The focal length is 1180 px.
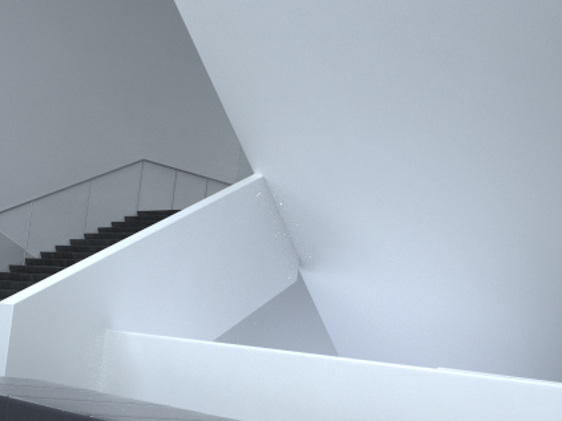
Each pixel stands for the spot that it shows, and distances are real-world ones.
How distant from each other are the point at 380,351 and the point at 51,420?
12626 mm

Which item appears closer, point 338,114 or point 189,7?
point 338,114

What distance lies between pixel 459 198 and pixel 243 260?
15.3ft

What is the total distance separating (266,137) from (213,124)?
31.9 ft

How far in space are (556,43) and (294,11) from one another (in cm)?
400

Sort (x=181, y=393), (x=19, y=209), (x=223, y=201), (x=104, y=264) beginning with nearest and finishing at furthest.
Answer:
(x=181, y=393), (x=104, y=264), (x=223, y=201), (x=19, y=209)

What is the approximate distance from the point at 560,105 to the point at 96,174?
13.8m

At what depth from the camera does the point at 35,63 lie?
22.2 m

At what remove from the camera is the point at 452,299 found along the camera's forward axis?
16472mm

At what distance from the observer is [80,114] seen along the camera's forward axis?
23.3 m

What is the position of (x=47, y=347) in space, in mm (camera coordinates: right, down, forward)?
(-2729, 1596, 13662)

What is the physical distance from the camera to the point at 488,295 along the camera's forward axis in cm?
1556

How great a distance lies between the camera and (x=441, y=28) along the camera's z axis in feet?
39.3

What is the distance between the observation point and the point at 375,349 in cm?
2025

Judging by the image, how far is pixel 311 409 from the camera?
1158 cm

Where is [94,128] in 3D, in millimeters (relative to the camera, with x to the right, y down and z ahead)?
(-3753, -1662, 23615)

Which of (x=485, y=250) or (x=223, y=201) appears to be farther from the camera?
(x=223, y=201)

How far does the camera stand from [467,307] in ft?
53.5

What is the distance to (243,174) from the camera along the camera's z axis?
27473mm

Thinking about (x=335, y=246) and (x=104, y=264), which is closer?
(x=104, y=264)

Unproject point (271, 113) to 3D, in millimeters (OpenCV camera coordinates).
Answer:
(-134, -1359, 16491)

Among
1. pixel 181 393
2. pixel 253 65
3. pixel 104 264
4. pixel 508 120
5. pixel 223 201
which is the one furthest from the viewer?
pixel 223 201

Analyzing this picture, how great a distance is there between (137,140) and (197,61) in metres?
2.69
